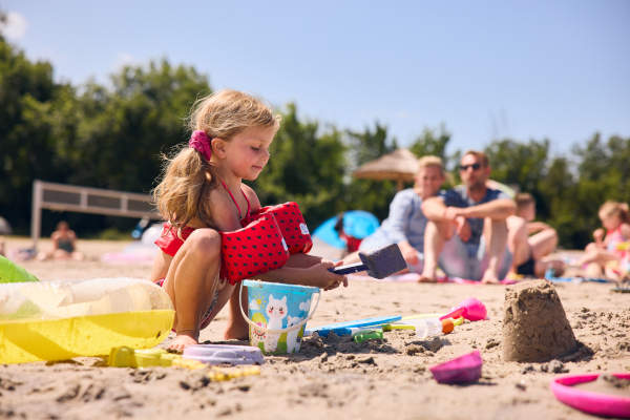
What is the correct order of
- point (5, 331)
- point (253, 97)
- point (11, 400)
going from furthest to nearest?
1. point (253, 97)
2. point (5, 331)
3. point (11, 400)

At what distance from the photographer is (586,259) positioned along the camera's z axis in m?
7.56

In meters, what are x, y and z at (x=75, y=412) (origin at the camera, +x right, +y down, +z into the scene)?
(-0.69, 0.58, 1.62)

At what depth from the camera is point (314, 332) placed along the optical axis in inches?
117

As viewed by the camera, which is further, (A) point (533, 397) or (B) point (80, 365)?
(B) point (80, 365)

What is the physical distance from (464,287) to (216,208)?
358 centimetres

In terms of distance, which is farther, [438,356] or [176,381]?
[438,356]

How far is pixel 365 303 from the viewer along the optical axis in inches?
172

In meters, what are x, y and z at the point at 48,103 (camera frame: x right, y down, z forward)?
(-12.92, -5.17, 27.41)

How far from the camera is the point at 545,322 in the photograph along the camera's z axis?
231cm

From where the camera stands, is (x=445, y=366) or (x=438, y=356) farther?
(x=438, y=356)

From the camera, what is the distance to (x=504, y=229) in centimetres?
612

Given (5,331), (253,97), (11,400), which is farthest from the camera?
(253,97)

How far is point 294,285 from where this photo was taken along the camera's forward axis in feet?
8.60

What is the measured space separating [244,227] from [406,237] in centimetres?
409

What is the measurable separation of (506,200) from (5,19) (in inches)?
1327

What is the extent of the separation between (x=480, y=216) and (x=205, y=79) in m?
28.6

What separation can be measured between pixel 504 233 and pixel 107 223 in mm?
22641

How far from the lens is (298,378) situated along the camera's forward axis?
1964mm

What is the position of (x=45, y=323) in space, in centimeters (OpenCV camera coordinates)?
(-104, 44, 217)

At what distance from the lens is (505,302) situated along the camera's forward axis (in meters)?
2.42

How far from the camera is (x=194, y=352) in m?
2.21

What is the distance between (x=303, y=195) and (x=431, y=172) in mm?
20353
